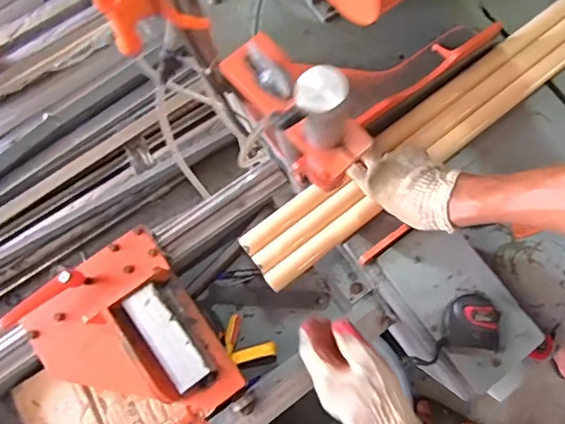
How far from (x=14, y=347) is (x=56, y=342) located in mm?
116

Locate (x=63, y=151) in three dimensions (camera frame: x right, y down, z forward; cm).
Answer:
(-51.9, -15.0, 135.9)

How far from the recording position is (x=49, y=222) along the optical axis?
1.392 metres

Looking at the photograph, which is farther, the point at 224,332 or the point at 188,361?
the point at 224,332

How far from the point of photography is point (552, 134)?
644mm

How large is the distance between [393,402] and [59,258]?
1.155 meters

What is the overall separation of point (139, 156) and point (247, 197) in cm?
72.5

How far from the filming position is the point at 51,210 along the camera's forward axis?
1.390 m

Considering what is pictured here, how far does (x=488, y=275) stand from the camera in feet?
1.927

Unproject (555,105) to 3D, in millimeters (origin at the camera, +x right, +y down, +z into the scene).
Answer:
(382, -149, 647)

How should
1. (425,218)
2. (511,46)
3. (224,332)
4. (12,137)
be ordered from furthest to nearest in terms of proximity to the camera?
(12,137) → (224,332) → (511,46) → (425,218)

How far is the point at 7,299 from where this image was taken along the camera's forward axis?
1431mm

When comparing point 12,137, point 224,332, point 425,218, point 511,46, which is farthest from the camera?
point 12,137

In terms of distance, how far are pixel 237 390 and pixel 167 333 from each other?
11.0cm

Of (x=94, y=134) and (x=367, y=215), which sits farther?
(x=94, y=134)

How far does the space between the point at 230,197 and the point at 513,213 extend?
400 mm

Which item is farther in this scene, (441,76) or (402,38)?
(402,38)

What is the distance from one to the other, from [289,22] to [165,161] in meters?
0.730

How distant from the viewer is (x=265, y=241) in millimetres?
651

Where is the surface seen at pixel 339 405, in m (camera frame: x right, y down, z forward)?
(0.060, 0.195, 0.512)

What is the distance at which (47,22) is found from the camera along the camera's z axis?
1.364m

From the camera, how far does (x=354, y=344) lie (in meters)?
0.521

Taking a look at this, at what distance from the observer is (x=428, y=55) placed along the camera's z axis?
683 mm
